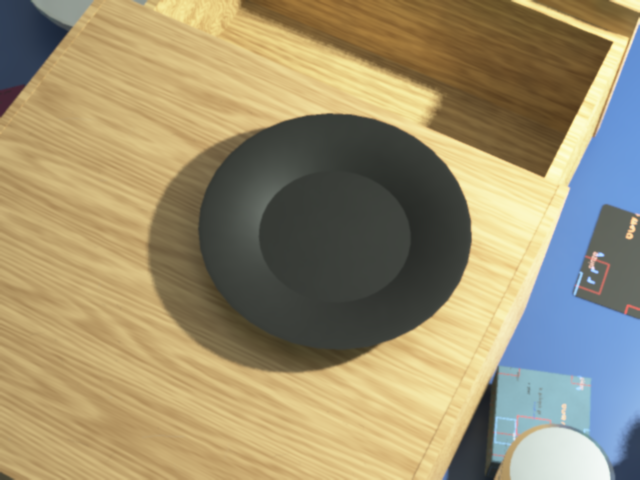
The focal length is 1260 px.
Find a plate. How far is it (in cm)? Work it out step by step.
Position in the image: (335, 231)
Edges: (198, 231), (471, 231)
Apparent size = 471 - 198 = 273 px
Physical size ≈ 16.0 cm
Depth = focal length × physical size / apparent size = 1260 × 16.0 / 273 = 73.8 cm
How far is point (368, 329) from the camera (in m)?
0.710
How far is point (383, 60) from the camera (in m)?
1.019
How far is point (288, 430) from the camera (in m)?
0.692
